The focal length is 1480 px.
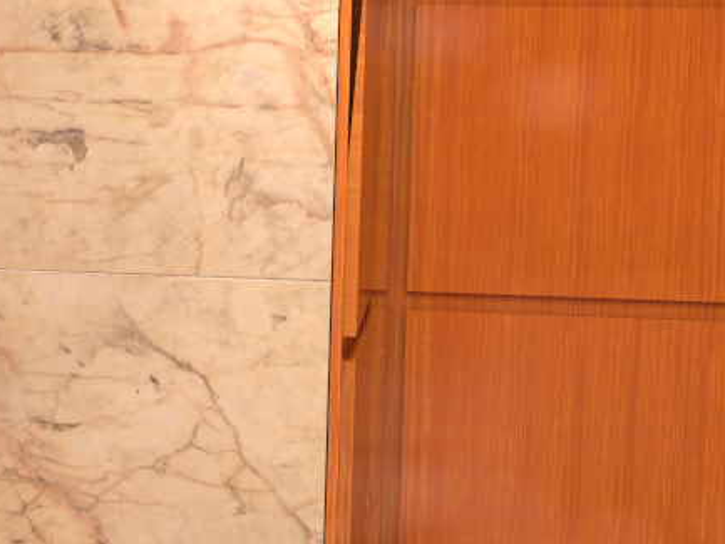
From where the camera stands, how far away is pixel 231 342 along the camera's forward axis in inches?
112

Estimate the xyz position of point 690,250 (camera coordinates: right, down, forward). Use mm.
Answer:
(838, -57, 3915)

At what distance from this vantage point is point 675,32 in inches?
153

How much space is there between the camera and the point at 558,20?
153 inches

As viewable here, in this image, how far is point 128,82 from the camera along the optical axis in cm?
282

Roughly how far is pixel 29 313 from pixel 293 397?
1.78 ft

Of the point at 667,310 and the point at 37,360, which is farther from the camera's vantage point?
the point at 667,310

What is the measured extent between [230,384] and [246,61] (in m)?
0.62

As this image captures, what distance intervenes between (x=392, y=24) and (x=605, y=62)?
1.82 feet

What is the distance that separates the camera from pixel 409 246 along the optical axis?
3.94 meters

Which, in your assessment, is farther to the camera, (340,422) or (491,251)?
(491,251)

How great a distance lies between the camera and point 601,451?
3.96 metres

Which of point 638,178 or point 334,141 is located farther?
point 638,178

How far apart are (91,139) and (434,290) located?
1.36 meters

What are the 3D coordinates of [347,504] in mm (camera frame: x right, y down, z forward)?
(-31, 453, 2908)

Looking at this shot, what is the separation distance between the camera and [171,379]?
2856 millimetres

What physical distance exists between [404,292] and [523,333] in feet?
1.07

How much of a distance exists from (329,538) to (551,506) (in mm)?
1240

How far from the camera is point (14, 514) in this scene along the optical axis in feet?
9.47

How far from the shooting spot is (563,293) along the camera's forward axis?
12.9 feet

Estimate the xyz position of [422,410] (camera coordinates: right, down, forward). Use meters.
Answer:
(0.16, 0.37, 3.97)
